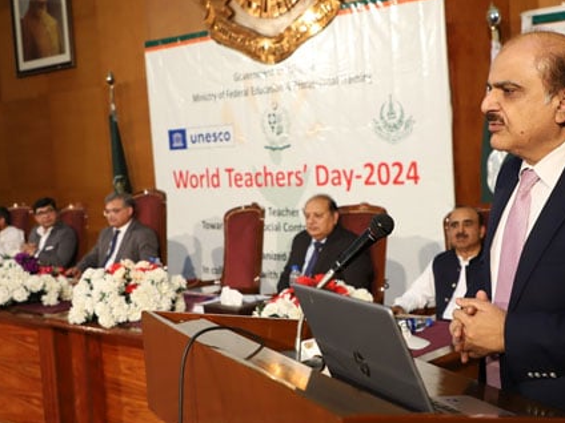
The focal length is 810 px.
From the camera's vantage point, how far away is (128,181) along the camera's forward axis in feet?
24.2

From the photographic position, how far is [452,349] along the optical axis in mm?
2277

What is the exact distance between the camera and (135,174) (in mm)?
7547

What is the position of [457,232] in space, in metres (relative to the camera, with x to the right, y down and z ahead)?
(0.79, 0.09, 3.59)

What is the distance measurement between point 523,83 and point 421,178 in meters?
3.71

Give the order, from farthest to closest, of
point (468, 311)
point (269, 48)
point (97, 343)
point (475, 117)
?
1. point (269, 48)
2. point (475, 117)
3. point (97, 343)
4. point (468, 311)

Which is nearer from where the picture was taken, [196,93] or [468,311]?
[468,311]

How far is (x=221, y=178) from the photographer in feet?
21.1

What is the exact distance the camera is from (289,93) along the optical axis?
5.86m

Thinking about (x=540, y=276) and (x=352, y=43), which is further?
(x=352, y=43)

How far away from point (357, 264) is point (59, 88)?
519 centimetres

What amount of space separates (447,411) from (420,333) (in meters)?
1.49

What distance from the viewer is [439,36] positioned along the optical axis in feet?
15.9

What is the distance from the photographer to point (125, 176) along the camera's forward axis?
7346 mm

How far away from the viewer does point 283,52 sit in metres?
5.86

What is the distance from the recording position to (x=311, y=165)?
18.9ft

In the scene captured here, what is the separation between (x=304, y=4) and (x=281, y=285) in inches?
88.1

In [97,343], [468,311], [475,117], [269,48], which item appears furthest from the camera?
[269,48]

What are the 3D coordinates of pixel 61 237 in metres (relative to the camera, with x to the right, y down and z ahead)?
(-1.65, 0.20, 6.13)

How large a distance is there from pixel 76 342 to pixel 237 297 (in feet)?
2.47

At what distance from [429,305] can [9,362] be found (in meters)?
2.04

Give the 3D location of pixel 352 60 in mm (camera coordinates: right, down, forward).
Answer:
(470, -1013, 5386)

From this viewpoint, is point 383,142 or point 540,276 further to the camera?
point 383,142
